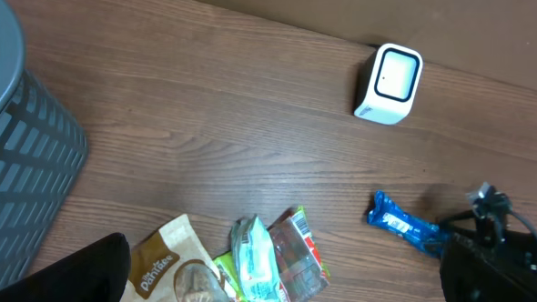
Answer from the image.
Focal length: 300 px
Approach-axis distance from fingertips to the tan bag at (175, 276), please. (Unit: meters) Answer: 0.212 m.
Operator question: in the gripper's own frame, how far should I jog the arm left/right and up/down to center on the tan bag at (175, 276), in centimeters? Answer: Left: 14.4 cm and down: 26.5 cm.
